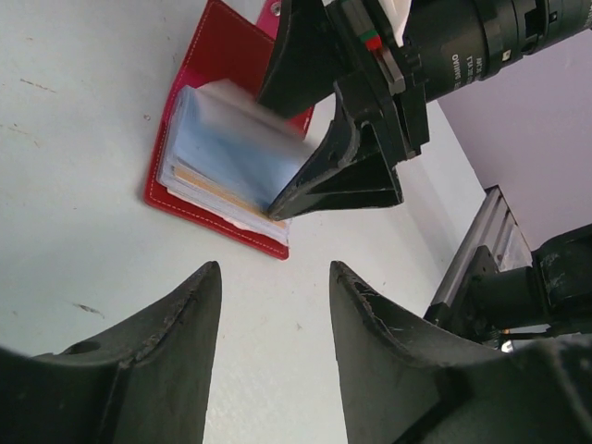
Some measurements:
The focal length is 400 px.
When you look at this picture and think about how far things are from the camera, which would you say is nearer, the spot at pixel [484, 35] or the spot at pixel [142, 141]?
The spot at pixel [484, 35], it seems.
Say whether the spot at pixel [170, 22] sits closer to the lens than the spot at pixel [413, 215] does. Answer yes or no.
Yes.
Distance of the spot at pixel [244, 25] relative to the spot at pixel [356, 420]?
Just about 10.1 inches.
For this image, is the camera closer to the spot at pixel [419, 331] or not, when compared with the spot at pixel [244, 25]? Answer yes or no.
Yes.
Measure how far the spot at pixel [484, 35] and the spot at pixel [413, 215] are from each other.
Around 11.1 inches.
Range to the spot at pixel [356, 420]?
Looks like 3.9 inches.
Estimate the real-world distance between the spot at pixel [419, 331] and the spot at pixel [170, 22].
10.7 inches
